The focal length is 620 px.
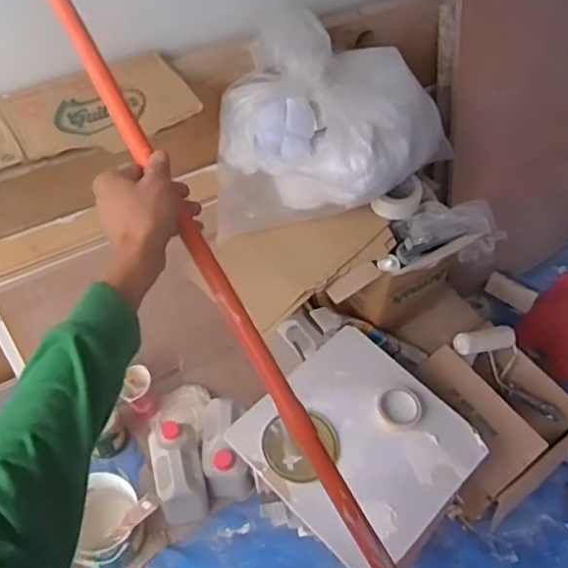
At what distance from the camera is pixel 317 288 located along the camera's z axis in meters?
1.378

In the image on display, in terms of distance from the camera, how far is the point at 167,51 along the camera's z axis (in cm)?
129.6

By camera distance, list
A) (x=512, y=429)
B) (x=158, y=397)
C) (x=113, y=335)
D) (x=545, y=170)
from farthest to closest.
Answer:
(x=545, y=170)
(x=158, y=397)
(x=512, y=429)
(x=113, y=335)

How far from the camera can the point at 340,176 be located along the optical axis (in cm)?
125.9

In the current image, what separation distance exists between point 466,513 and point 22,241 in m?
1.250

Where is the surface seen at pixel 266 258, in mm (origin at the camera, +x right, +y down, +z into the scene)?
(-41, -59, 1440)

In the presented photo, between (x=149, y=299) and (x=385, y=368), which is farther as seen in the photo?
(x=149, y=299)

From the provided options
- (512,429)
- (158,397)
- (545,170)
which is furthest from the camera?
(545,170)

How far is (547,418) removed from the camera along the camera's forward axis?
1.580 metres

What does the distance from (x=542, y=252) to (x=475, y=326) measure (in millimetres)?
660

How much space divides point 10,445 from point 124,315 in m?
0.134

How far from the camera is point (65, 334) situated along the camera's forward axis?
45.3 centimetres

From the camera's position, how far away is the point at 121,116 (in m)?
0.605

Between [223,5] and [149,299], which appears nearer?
[223,5]

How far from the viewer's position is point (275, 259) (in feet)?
4.696

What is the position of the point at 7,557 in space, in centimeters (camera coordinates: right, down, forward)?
(-15.4, 15.2, 34.3)

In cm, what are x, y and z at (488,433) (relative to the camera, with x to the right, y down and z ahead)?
(48.9, 35.7, 149.4)

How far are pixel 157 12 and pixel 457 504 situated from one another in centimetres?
134.8

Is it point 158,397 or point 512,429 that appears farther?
point 158,397

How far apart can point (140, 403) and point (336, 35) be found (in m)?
1.064

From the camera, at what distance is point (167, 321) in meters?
1.734

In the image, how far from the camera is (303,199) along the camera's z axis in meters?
1.418

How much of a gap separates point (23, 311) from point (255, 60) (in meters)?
0.742
